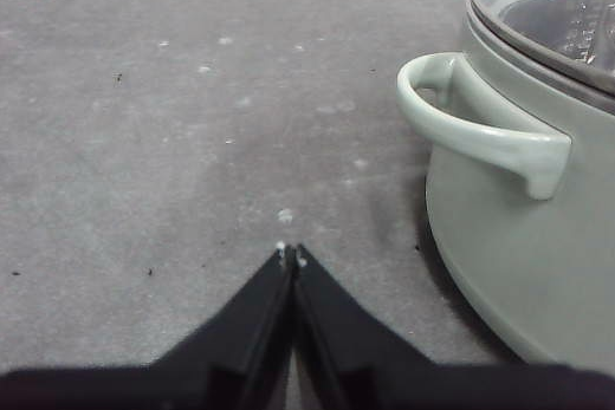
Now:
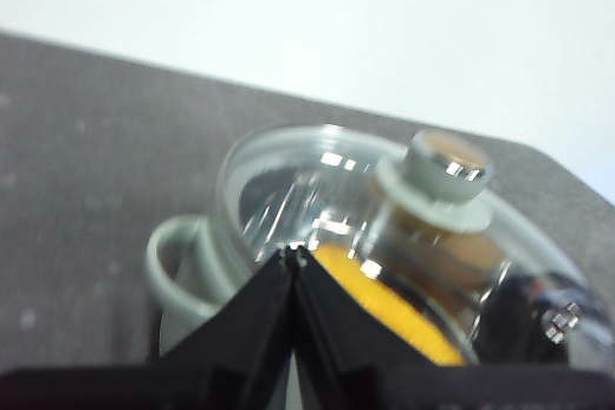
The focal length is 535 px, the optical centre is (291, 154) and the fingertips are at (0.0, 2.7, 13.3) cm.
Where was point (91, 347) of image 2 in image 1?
[353, 236]
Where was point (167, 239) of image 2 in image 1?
[420, 75]
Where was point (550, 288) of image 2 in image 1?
out of view
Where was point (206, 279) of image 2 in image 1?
[482, 107]
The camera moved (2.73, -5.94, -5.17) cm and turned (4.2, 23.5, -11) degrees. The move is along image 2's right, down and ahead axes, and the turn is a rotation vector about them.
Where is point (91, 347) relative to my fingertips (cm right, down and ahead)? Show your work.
In image 1: (353, 236)
Lens distortion: small
Without the rotation = (353, 236) rotated by (-4.2, -23.5, 11) degrees = (107, 271)
Shift in y = 271 − 347 = -76 px
Pixels from centre = 271 − 154 = 117 px
Depth = (focal length × move down − pixels from centre × move ahead) ÷ shift = (535 × (-5.94) − 117 × (-5.17)) ÷ (-76) = (-3177.9 − (-604.89)) ÷ (-76) = -2573.01 ÷ (-76) = 33.9 cm
Right of the camera = (x − centre x) × depth ÷ focal length = (91 − 291) × 33.9 ÷ 535 = -12.7 cm
Down from the camera = (y − centre y) × depth ÷ focal length = (347 − 154) × 33.9 ÷ 535 = 12.2 cm
From the fingertips = (right, down, depth) − fingertips = (-12.7, 12.2, 33.9) − (0.0, 2.7, 13.3) = (-12.7, 9.5, 20.6) cm
If I closed now, would that point be between the fingertips? no
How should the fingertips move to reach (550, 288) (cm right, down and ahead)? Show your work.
In image 1: out of view, so can't triangulate
Estimated depth ≈ 33.3 cm
Right of the camera = (x − centre x) × depth ÷ focal length = (550 − 291) × 33.3 ÷ 535 = 16.1 cm
Down from the camera = (y − centre y) × depth ÷ focal length = (288 − 154) × 33.3 ÷ 535 = 8.3 cm
From the fingertips = (right, down, depth) − fingertips = (16.1, 8.3, 33.3) − (0.0, 2.7, 13.3) = (16.1, 5.6, 20.0) cm
If I closed now, would that point be between the fingertips? no
